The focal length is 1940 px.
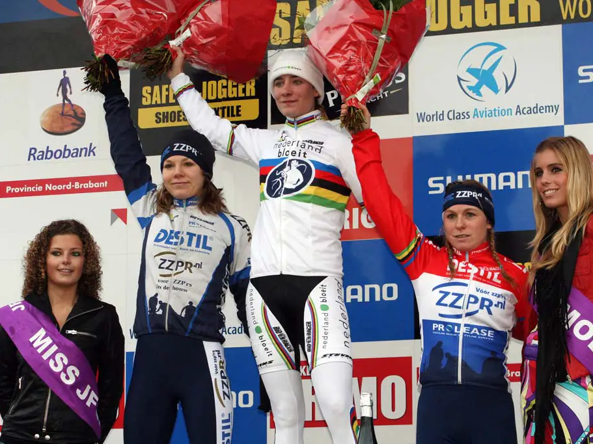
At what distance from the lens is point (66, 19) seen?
368 inches

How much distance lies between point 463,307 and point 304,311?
1.92 ft

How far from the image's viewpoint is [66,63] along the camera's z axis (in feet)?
30.4

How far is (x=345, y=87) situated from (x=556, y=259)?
4.20ft

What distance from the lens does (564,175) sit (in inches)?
247

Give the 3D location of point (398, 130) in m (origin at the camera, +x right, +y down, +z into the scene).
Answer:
(0.44, -0.40, 8.42)

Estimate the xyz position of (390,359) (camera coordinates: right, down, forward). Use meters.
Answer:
(0.39, 0.58, 8.16)

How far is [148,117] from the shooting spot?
29.8 ft

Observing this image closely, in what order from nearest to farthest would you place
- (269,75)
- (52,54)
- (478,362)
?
(478,362) → (269,75) → (52,54)

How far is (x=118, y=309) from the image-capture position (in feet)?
28.9

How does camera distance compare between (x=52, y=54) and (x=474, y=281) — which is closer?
(x=474, y=281)

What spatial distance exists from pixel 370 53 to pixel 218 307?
1.10 metres

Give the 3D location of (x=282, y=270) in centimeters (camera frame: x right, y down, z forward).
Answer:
(-5, 17, 676)

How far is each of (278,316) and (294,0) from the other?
250 cm

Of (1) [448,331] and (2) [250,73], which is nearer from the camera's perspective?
(1) [448,331]

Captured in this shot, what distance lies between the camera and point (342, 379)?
6.48 meters

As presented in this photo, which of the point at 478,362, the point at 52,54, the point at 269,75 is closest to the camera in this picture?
the point at 478,362

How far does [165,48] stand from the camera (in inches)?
303

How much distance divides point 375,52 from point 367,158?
55cm

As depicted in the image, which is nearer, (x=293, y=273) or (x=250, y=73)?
(x=293, y=273)

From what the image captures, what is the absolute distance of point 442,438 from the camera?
615 cm

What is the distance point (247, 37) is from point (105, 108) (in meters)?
0.63

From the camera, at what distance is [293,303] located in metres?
6.72
